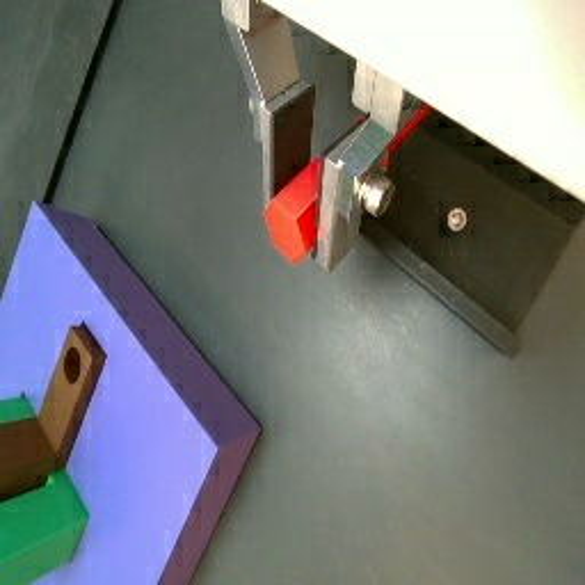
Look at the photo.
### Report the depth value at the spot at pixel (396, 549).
about 20.6 cm

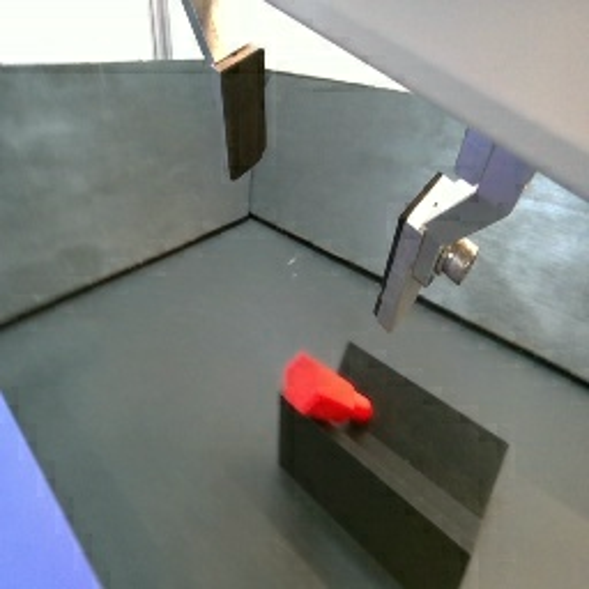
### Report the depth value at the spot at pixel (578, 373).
about 32.0 cm

